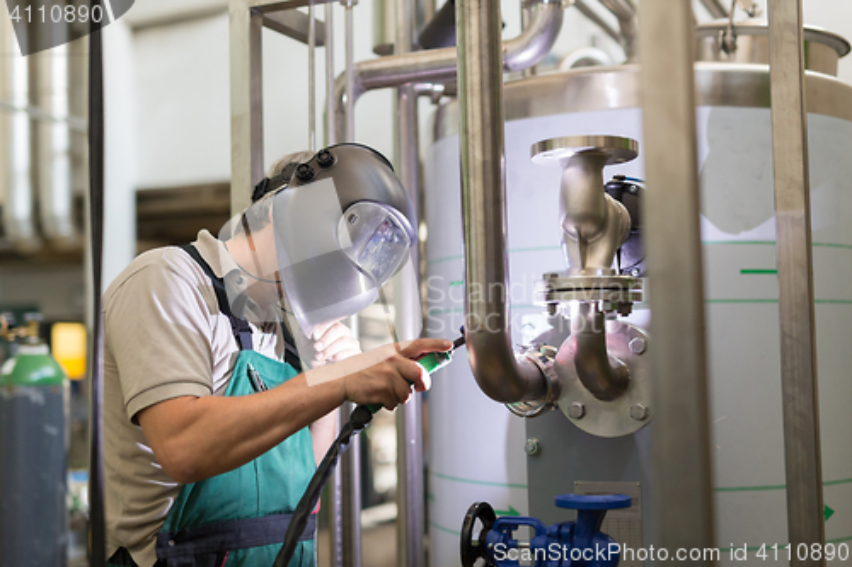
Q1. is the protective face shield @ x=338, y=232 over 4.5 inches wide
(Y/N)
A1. Y

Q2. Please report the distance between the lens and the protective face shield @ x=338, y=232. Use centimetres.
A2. 194 centimetres

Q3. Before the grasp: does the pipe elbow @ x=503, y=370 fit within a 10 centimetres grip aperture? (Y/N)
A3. Y

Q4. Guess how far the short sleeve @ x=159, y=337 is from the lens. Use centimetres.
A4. 186 centimetres

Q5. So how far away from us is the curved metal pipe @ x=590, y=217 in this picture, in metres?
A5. 1.97 metres

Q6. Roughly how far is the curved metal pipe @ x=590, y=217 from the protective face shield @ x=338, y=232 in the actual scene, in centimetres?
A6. 44 centimetres

